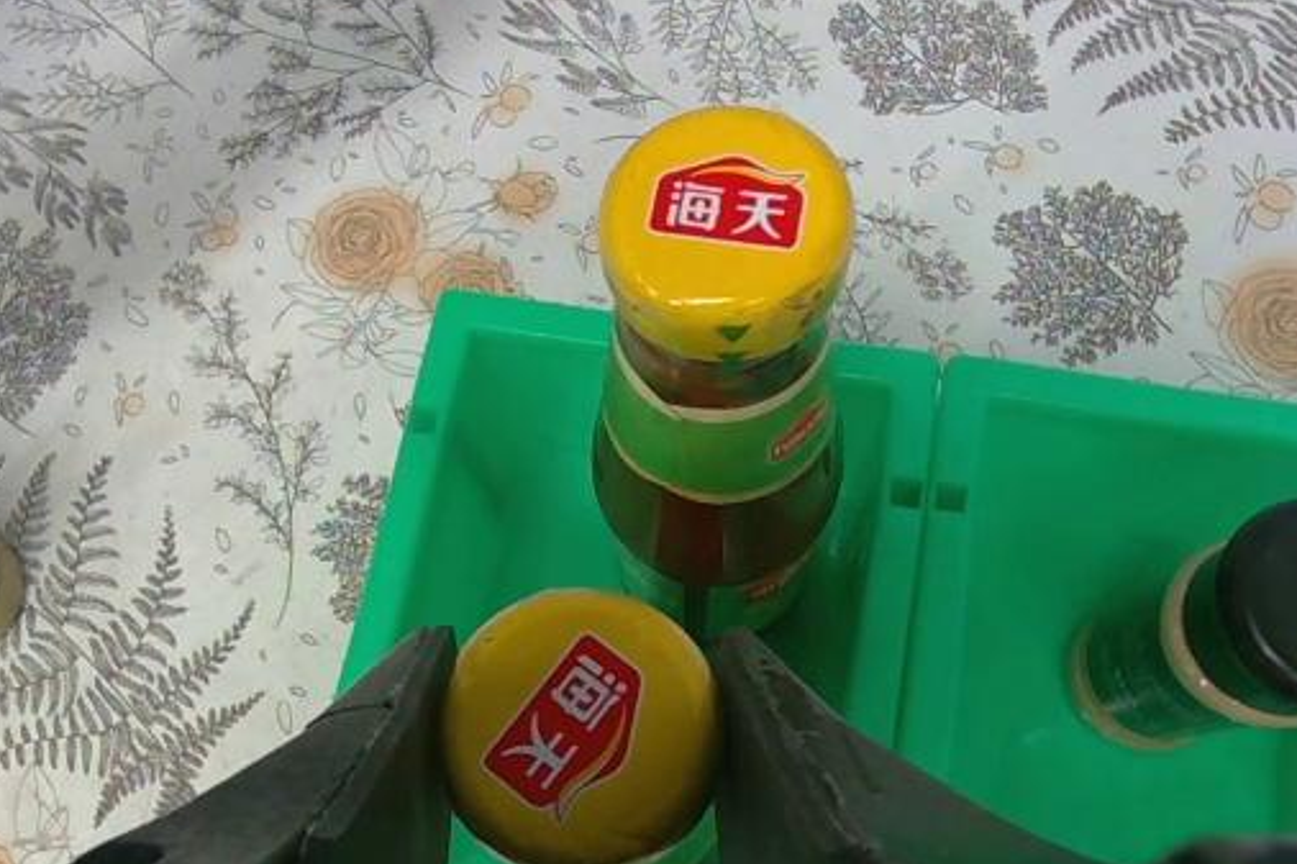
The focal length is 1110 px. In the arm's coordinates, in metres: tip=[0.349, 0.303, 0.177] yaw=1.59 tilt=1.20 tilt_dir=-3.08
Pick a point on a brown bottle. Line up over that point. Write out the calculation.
Brown bottle: at (580, 772)
Where the gripper would land: (584, 651)
Error right in the image ≈ 0.004 m
Error up in the image ≈ -0.019 m
Image right, in the arm's axes = (cos(yaw), sin(yaw)) = (cos(1.59), sin(1.59)) = (-0.019, 1.000)
Image up, in the arm's axes = (-sin(yaw), cos(yaw)) = (-1.000, -0.019)
Move = error right · image right + error up · image up = 0.004 · (-0.019, 1.000) + (-0.019) · (-1.000, -0.019) = (0.019, 0.004) m
New position = tip + move = (0.349, 0.303) + (0.019, 0.004) = (0.368, 0.307) m
Distance to move = √(0.019² + 0.004²) = 0.019 m
Lined up before moving (within 0.02 m)? 0.019 < 0.02, so yes
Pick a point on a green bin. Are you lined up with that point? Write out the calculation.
Green bin: at (929, 401)
Where the gripper would land: (584, 651)
Error right in the image ≈ 0.067 m
Error up in the image ≈ 0.073 m
Image right, in the arm's axes = (cos(yaw), sin(yaw)) = (cos(1.59), sin(1.59)) = (-0.019, 1.000)
Image up, in the arm's axes = (-sin(yaw), cos(yaw)) = (-1.000, -0.019)
Move = error right · image right + error up · image up = 0.067 · (-0.019, 1.000) + 0.073 · (-1.000, -0.019) = (-0.074, 0.066) m
New position = tip + move = (0.349, 0.303) + (-0.074, 0.066) = (0.275, 0.369) m
Distance to move = √((-0.074)² + 0.066²) = 0.099 m
Lined up (within 0.02 m)? 0.099 ≥ 0.02, so no
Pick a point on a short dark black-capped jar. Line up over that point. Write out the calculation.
Short dark black-capped jar: at (1275, 619)
Where the gripper would land: (584, 651)
Error right in the image ≈ 0.119 m
Error up in the image ≈ 0.015 m
Image right, in the arm's axes = (cos(yaw), sin(yaw)) = (cos(1.59), sin(1.59)) = (-0.019, 1.000)
Image up, in the arm's axes = (-sin(yaw), cos(yaw)) = (-1.000, -0.019)
Move = error right · image right + error up · image up = 0.119 · (-0.019, 1.000) + 0.015 · (-1.000, -0.019) = (-0.017, 0.119) m
New position = tip + move = (0.349, 0.303) + (-0.017, 0.119) = (0.332, 0.422) m
Distance to move = √((-0.017)² + 0.119²) = 0.120 m
Lined up before moving (within 0.02 m)? 0.120 ≥ 0.02, so no
